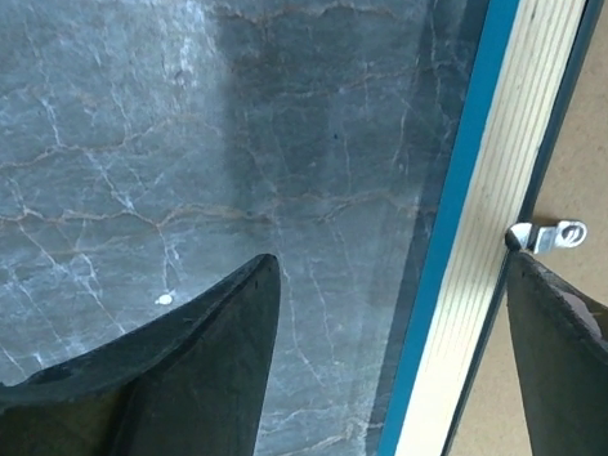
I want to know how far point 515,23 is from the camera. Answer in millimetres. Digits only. 114
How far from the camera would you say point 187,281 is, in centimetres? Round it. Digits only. 17
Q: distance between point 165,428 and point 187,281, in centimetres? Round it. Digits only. 9
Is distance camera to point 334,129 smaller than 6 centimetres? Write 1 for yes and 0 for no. 0
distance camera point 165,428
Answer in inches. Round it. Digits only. 3
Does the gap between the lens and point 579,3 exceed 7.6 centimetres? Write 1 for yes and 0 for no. 1
